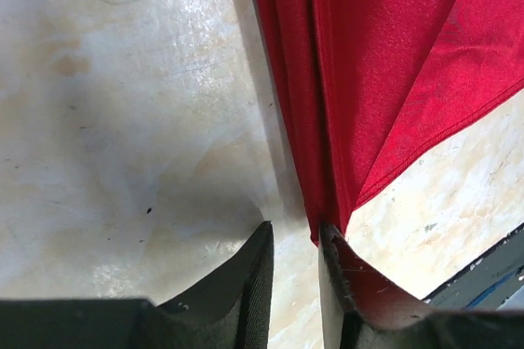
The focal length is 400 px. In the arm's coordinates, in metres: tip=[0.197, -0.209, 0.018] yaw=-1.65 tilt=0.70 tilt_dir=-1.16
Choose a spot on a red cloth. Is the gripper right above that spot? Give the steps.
Red cloth: pixel (411, 38)
Spot straight below the gripper: (282, 220)
Gap right in the image ≈ 0.054 m
Gap up in the image ≈ 0.062 m
Image right, in the arm's axes = (cos(yaw), sin(yaw)) = (cos(-1.65), sin(-1.65)) = (-0.079, -0.997)
Image up, in the arm's axes = (-sin(yaw), cos(yaw)) = (0.997, -0.079)
Move = gap right × image right + gap up × image up = 0.054 × (-0.079, -0.997) + 0.062 × (0.997, -0.079) = (0.058, -0.059) m
Goal = tip + move = (0.197, -0.209) + (0.058, -0.059) = (0.255, -0.268) m
Length of the move = √(0.058² + (-0.059)²) = 0.083 m
Lined up (within 0.02 m)? 0.083 ≥ 0.02, so no
